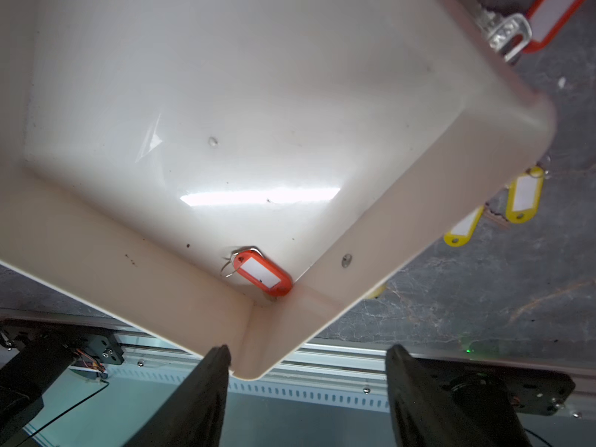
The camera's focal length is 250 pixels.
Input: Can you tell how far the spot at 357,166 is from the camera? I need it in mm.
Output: Roughly 146mm.
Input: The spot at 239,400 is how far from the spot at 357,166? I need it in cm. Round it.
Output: Roughly 44cm.
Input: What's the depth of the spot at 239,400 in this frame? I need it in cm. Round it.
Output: Roughly 43cm.
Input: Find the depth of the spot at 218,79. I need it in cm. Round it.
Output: Roughly 13cm.
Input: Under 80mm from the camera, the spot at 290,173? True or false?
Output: False.
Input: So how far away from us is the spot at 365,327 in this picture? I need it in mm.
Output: Roughly 305mm.
